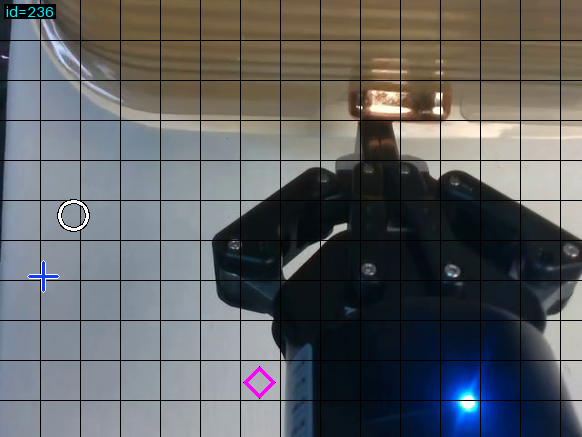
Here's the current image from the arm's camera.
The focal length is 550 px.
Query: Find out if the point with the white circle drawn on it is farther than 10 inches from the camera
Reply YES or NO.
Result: YES
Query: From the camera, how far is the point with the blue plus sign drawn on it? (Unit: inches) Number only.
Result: 19.3
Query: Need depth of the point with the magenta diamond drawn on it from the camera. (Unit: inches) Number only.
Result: 20.9
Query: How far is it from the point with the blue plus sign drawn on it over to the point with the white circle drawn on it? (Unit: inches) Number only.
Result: 2.6
